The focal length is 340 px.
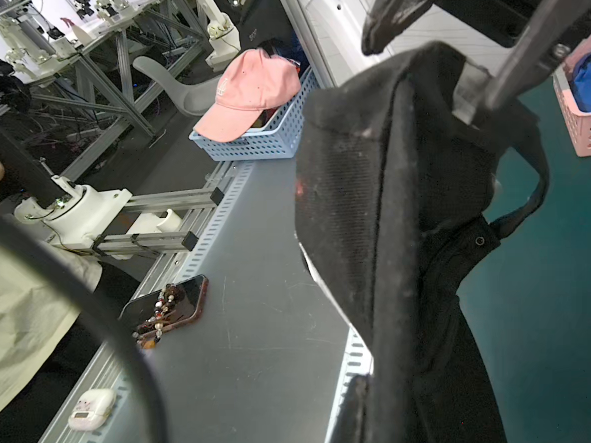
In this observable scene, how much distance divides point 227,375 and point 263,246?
0.702 feet

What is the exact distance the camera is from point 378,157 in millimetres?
99

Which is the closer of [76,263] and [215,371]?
[215,371]

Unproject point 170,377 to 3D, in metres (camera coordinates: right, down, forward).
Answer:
(-0.176, 0.216, 0.574)

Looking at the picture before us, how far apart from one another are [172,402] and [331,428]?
0.826 feet

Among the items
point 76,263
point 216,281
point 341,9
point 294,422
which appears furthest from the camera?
point 76,263

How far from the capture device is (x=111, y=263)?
0.886 metres

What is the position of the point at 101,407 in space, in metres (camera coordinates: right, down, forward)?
(-0.275, 0.256, 0.598)

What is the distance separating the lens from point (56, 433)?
0.617 meters

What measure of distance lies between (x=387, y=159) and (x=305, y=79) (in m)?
0.821

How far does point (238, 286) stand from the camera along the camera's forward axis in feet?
2.051

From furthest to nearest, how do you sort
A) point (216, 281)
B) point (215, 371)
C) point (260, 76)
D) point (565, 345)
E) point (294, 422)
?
point (260, 76) → point (216, 281) → point (215, 371) → point (294, 422) → point (565, 345)

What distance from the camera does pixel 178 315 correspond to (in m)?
0.636

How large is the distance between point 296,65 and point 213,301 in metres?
0.523

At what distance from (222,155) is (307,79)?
0.276m

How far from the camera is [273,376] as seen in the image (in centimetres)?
48.6

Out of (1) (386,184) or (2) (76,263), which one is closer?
(1) (386,184)

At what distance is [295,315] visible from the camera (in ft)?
1.736

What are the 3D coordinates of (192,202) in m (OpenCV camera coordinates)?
(-0.218, -0.043, 0.835)

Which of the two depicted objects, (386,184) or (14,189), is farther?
(14,189)

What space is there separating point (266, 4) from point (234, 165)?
0.357 metres

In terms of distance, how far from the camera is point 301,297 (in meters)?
0.544

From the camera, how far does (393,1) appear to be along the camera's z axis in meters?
0.149
